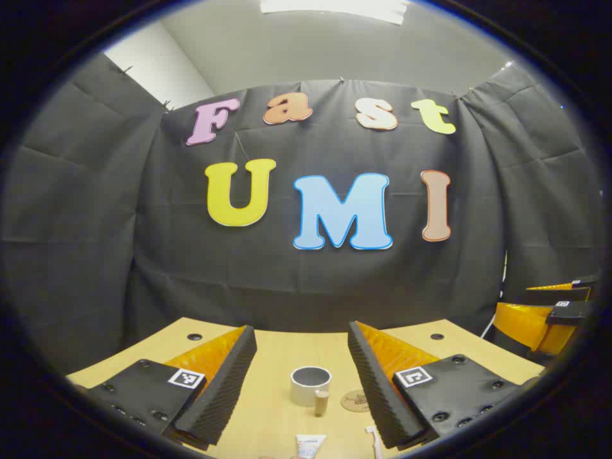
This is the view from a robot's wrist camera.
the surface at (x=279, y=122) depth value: 32.2 inches
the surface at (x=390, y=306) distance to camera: 30.4 inches
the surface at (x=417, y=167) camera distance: 29.8 inches
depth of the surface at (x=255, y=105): 32.5 inches
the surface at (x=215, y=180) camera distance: 31.6 inches
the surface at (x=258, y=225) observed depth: 31.5 inches
